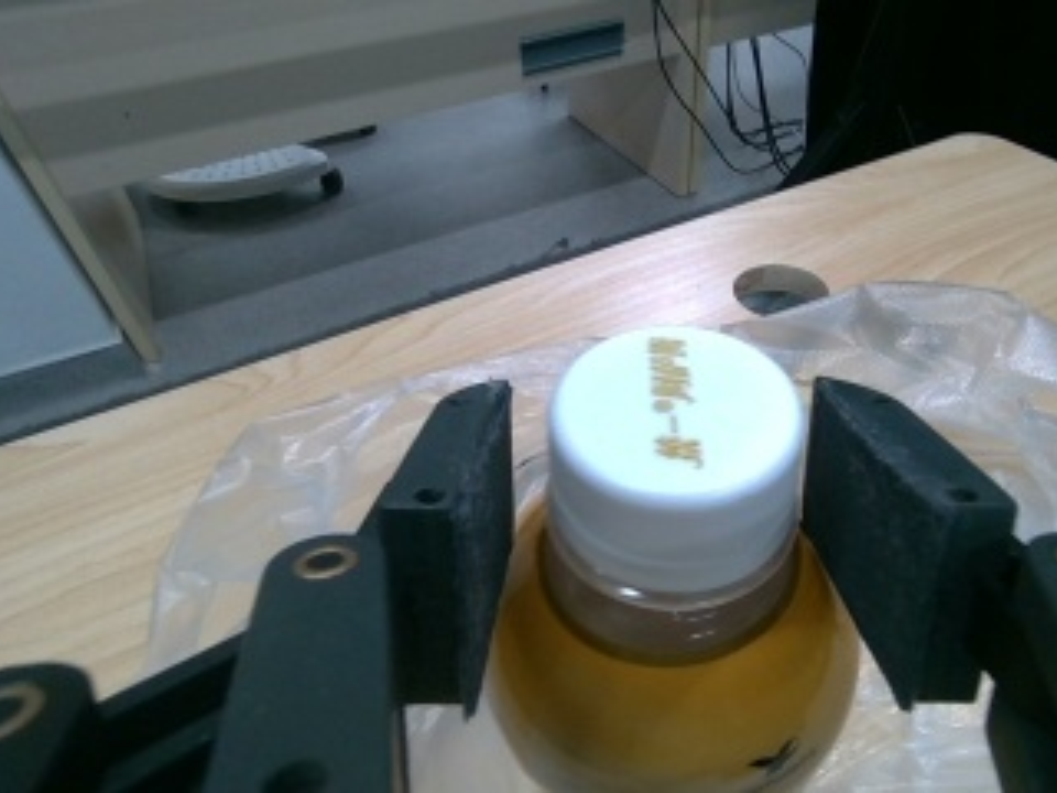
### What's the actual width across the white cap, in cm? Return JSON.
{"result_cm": 2.4}

